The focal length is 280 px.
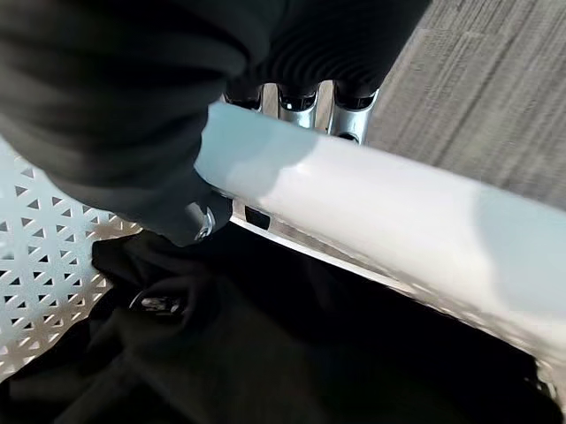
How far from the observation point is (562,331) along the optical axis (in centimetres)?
7.6

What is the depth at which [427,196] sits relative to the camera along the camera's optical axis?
83 millimetres

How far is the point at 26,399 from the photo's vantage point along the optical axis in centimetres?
15.0

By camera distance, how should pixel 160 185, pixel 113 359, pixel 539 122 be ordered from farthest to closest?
pixel 539 122
pixel 113 359
pixel 160 185

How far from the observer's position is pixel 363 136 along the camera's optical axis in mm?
132

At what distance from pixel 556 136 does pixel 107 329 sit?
2.670ft

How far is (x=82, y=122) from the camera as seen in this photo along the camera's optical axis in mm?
47

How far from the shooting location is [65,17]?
0.114 feet

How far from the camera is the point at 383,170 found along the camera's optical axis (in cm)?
8.6

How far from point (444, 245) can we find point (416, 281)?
18mm

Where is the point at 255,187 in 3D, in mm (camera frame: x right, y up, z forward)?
(-5, 13, 94)

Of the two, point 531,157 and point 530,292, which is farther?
point 531,157

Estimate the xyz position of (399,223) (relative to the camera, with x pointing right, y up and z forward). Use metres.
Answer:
(0.040, 0.000, 0.086)

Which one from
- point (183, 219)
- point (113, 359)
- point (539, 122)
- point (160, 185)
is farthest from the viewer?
point (539, 122)

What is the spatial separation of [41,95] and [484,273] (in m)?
0.111

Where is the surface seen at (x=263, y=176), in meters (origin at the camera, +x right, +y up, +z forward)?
(-0.002, 0.016, 0.090)

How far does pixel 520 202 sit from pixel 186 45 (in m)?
0.097

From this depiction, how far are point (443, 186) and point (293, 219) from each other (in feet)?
0.158

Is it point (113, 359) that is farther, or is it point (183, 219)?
point (113, 359)

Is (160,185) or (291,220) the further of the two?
(291,220)

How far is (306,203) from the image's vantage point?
0.298 feet

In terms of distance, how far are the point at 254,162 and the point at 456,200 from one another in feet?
0.200

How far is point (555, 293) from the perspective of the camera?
0.244ft
